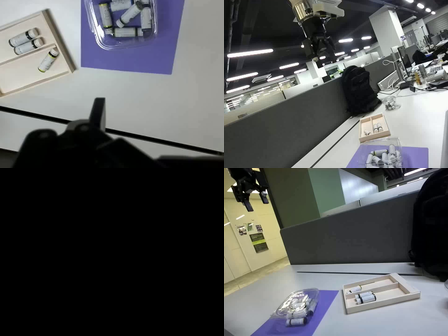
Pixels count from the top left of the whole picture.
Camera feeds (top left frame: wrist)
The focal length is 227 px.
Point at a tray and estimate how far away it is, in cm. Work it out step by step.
Position in the image: (15, 76)
Opposite edges: (3, 25), (28, 88)
Span in the image = sqrt((28 - 3)**2 + (88 - 25)**2) = 68 px
Actual span ~ 18.6 cm
Distance = focal length * actual span / span in the image = 227 * 18.6 / 68 = 62.1 cm
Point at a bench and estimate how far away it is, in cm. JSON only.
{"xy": [220, 62], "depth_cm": 62.6}
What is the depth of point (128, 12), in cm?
54.8
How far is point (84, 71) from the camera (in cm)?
65.9
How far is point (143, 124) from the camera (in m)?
0.722
